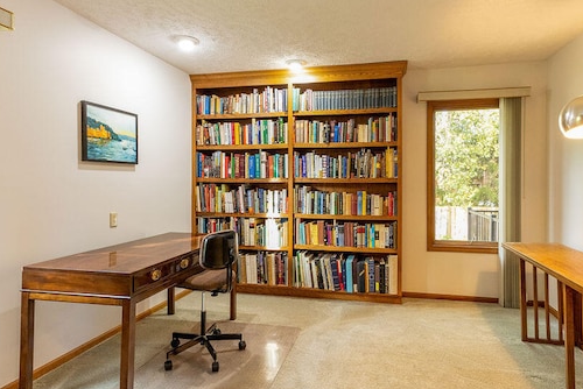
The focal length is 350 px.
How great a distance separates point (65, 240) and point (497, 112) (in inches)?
157

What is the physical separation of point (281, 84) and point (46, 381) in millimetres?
3187

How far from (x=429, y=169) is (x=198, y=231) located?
2670 mm

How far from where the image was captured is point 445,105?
3640mm

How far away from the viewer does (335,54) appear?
3291 mm

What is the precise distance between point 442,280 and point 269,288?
1.87m

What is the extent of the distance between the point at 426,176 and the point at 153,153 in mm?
2762

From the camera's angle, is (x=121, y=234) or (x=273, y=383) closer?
(x=273, y=383)

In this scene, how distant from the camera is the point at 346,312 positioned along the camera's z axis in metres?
3.32

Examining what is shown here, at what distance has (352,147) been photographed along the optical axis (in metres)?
3.76

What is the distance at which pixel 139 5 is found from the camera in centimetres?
246

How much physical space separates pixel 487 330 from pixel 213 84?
366 cm

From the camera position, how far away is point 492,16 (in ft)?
8.09

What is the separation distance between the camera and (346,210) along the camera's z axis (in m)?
3.71

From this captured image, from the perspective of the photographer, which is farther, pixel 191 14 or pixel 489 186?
pixel 489 186

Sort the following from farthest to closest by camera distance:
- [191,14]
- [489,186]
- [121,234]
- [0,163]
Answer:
[489,186] → [121,234] → [191,14] → [0,163]

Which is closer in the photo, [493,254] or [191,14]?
[191,14]

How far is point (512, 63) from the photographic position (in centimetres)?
341

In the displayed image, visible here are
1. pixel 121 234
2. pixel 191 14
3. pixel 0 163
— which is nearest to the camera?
pixel 0 163

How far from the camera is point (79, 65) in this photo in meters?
2.64

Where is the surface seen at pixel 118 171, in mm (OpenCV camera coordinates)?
(-1418, -184, 3018)

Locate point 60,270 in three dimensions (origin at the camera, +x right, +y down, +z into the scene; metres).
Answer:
(-1.24, 0.41, 1.98)

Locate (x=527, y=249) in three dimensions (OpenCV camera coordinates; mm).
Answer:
(1823, 428, 2600)
